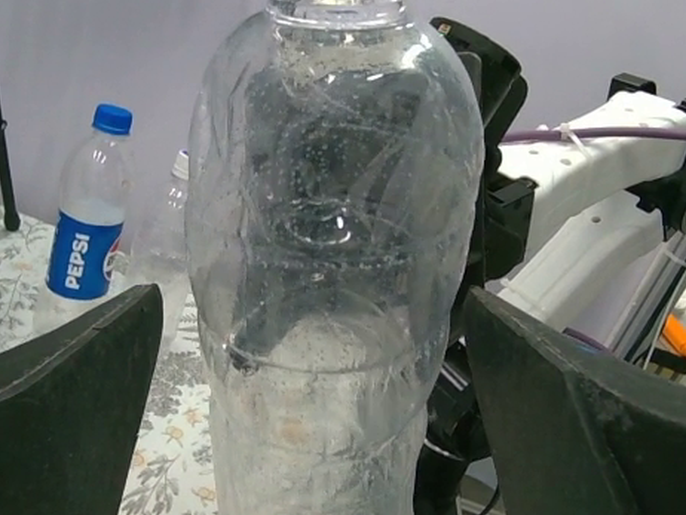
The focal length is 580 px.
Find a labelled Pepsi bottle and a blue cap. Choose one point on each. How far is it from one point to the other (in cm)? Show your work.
Labelled Pepsi bottle: at (97, 172), depth ≈ 49.0 cm
Blue cap: at (113, 120), depth ≈ 48.4 cm
Gap across the image ≈ 4.6 cm
Depth gap = 49.0 − 48.4 = 0.6 cm
Total distance = √(gap across the image² + depth gap²) = √(4.6² + 0.6²) = 4.6 cm
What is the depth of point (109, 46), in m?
0.743
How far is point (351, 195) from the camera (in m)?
0.103
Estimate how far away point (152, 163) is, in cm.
78.0
